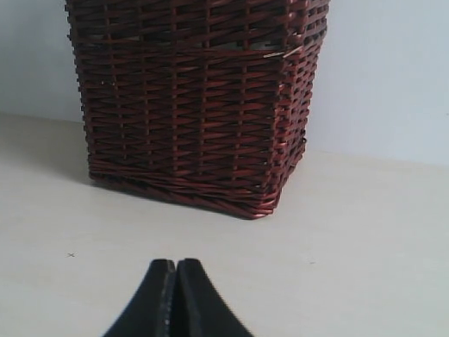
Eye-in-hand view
[INFO] hand lateral shift for the basket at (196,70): 3.0 cm to the right.
[INFO] TCP to the basket along tool axis: 36.1 cm.
